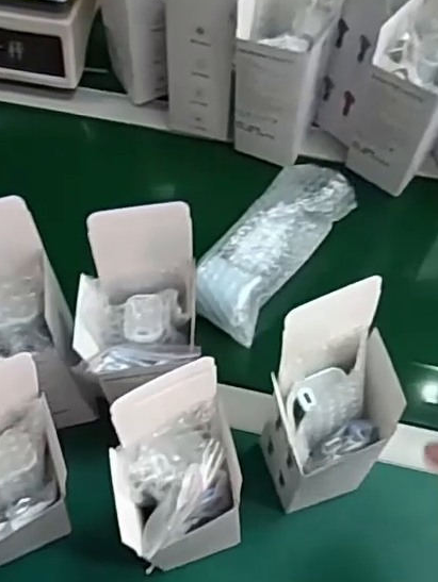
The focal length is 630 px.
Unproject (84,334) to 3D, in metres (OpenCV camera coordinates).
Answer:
(-0.097, 0.033, 0.445)

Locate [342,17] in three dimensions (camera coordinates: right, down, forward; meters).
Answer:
(0.119, -0.264, 0.657)

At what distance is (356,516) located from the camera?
0.560 meters

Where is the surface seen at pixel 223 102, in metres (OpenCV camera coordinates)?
(0.003, -0.204, 0.723)

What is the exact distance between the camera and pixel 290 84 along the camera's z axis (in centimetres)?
65.0

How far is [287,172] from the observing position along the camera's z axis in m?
0.707

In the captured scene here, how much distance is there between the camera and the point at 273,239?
649 millimetres

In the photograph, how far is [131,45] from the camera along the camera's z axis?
2.388ft

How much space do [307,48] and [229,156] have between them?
0.620 feet

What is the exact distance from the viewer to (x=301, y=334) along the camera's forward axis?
408mm

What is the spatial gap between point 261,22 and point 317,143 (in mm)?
175

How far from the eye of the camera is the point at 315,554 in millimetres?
556

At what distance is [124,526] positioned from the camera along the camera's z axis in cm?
37.4

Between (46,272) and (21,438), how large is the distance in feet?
0.410

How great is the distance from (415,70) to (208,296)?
281 millimetres

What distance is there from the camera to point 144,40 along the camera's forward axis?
28.59 inches
